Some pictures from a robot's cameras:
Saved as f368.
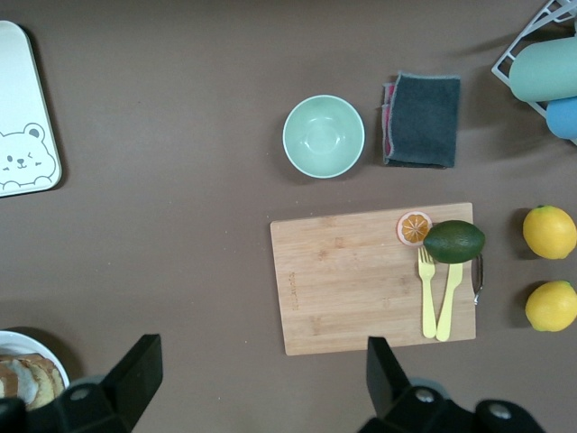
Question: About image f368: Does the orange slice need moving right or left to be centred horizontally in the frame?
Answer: Left

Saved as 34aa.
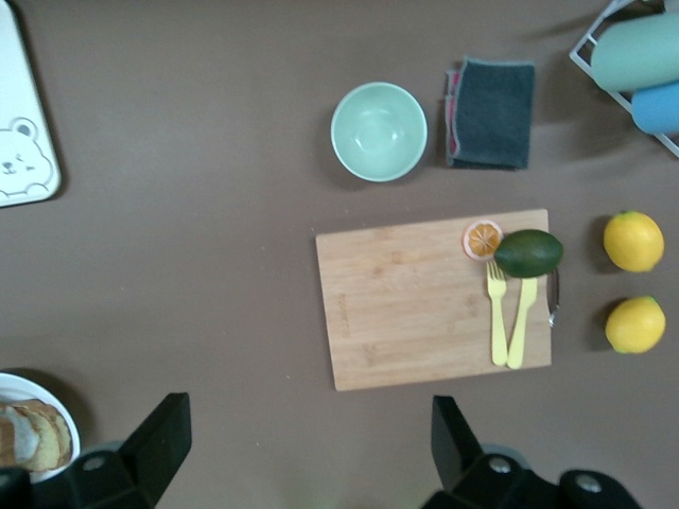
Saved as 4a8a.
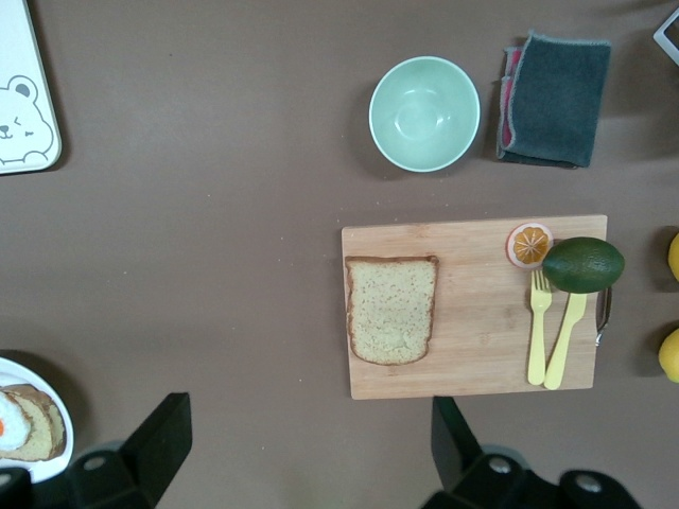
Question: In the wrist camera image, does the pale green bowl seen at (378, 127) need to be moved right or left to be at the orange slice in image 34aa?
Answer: Right

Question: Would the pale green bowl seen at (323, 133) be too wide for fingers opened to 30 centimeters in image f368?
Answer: No

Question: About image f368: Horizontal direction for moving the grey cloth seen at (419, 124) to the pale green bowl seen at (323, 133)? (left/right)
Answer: Left

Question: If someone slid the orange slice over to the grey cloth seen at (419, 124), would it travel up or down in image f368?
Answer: Up

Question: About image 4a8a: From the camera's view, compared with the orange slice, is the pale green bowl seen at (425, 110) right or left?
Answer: Left

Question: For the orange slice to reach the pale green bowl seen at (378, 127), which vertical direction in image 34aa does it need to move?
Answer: Up

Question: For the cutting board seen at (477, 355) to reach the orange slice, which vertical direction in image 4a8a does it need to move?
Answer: Up

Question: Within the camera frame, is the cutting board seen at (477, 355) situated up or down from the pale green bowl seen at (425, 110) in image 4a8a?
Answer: Down

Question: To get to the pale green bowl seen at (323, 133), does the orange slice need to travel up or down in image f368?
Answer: Up

